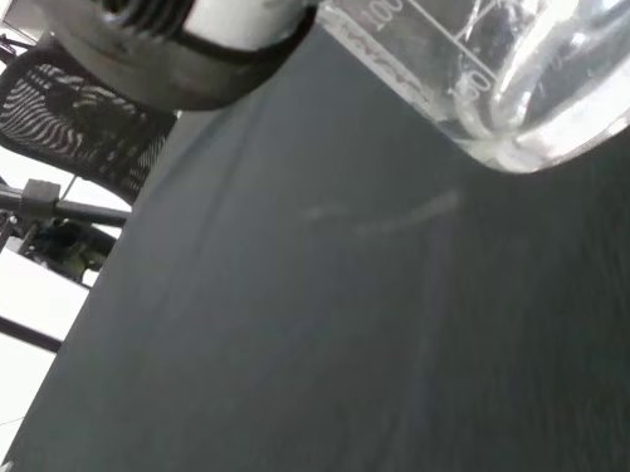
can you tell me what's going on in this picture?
a clear beaker with white markings and part of a dark gripper are seen over a dark covered table, with a black mesh chair off to the left.
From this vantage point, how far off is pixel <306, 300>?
Relative to the camera, pixel <306, 300> sits at a depth of 27.6cm.
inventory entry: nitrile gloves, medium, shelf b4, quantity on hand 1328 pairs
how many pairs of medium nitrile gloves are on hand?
there are 1328 pairs on hand.
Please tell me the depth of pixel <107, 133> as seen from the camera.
The depth at pixel <107, 133> is 244.9cm.
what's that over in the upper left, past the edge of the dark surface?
a black mesh chair
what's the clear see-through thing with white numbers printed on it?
a measuring beaker
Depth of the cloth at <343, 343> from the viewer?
The camera is separated from the cloth at <343, 343> by 23.5cm.
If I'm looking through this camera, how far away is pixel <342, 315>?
Pixel <342, 315> appears at a camera distance of 24.5cm.
